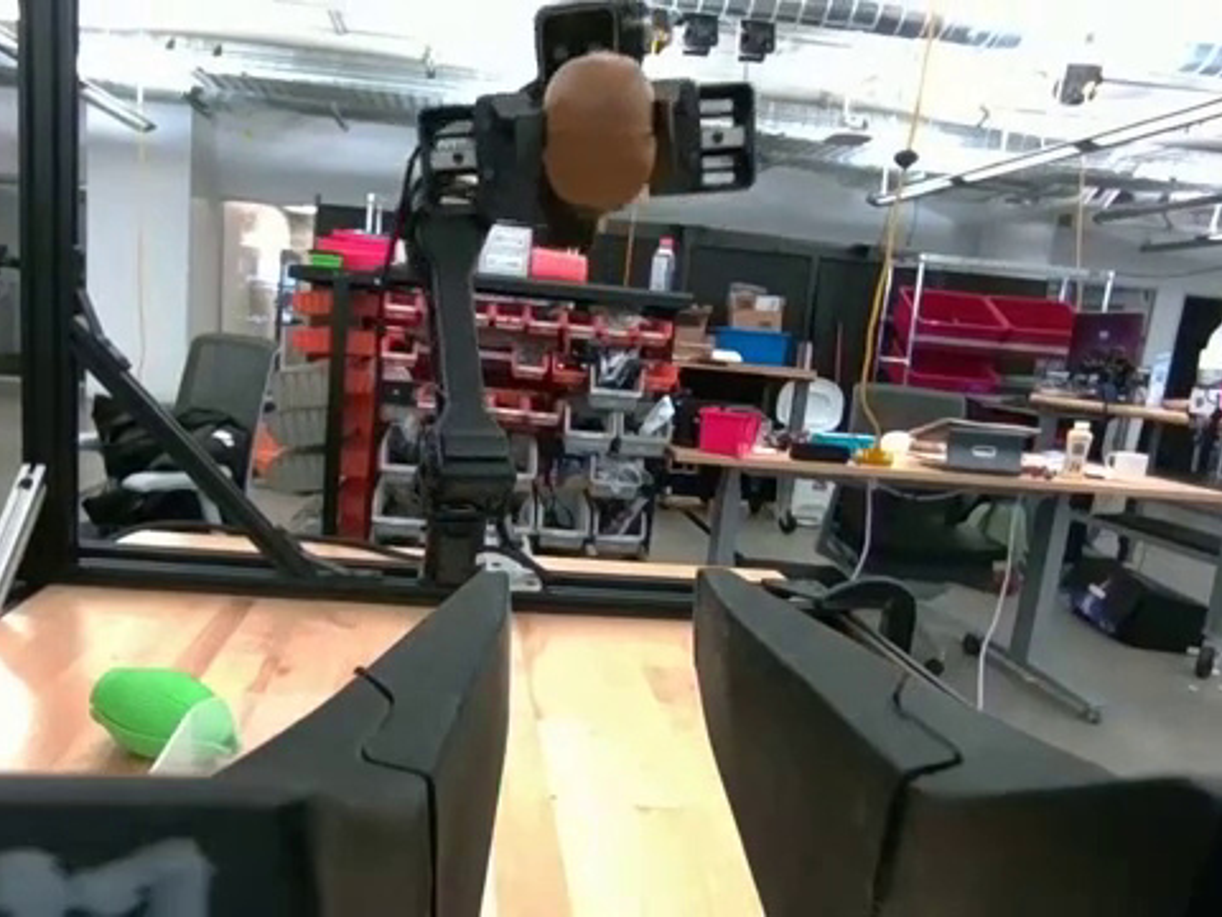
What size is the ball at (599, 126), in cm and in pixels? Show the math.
Physical span ≈ 6.7 cm
Opposite edges: (599, 52), (599, 212)
Apparent span = 212 - 52 = 160 px
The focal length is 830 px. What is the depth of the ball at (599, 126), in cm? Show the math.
Depth = focal length × physical span / apparent span = 830 × 6.7 / 160 = 34.8 cm
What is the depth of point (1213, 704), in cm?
274.1
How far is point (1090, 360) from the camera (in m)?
3.825
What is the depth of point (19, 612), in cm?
65.3
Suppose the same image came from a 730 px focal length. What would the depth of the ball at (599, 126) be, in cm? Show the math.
Depth = focal length × physical span / apparent span = 730 × 6.7 / 160 = 30.6 cm
